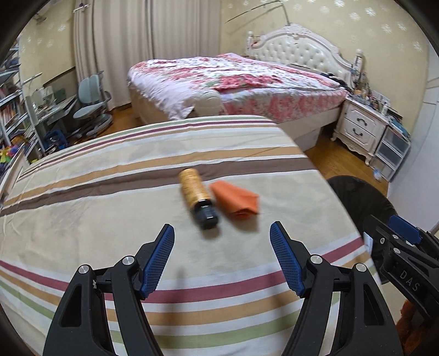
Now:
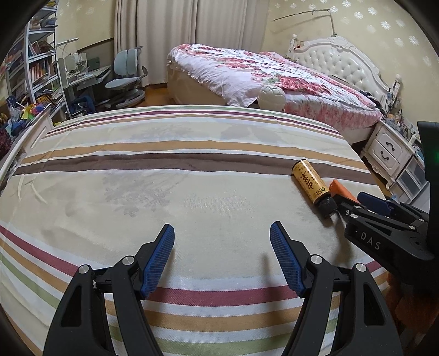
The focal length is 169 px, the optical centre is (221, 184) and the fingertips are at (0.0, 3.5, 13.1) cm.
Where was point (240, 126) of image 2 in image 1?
[148, 144]
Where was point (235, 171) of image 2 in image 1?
[129, 190]
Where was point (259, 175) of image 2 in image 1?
[145, 190]
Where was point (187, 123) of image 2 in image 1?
[107, 152]
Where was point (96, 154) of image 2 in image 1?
[47, 192]
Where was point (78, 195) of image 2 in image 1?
[36, 226]
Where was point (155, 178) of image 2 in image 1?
[76, 206]
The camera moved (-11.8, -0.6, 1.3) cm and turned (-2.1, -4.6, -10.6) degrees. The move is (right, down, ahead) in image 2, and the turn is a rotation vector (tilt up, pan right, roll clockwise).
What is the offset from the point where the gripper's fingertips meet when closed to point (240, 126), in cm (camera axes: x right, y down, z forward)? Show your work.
Match in image 1: (148, 144)
Lens distortion: too large to triangulate
Estimated depth ≈ 25.9 cm
Right of the camera ≈ 3.0 cm
Down from the camera ≈ -9.2 cm
From the fingertips = (right, down, depth) − fingertips = (3.0, -9.2, 25.9) − (0.0, 3.5, 13.1) = (3.0, -12.7, 12.8) cm
Between the fingers? no
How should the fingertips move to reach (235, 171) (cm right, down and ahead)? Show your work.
Match in image 1: (129, 190)
Lens distortion: too large to triangulate
Estimated depth ≈ 18.7 cm
Right of the camera = (x − centre x) × depth ÷ focal length = (235 − 221) × 18.7 ÷ 169 = 1.5 cm
Down from the camera = (y − centre y) × depth ÷ focal length = (171 − 184) × 18.7 ÷ 169 = -1.4 cm
From the fingertips = (right, down, depth) − fingertips = (1.5, -1.4, 18.7) − (0.0, 3.5, 13.1) = (1.5, -4.9, 5.6) cm
Between the fingers? no
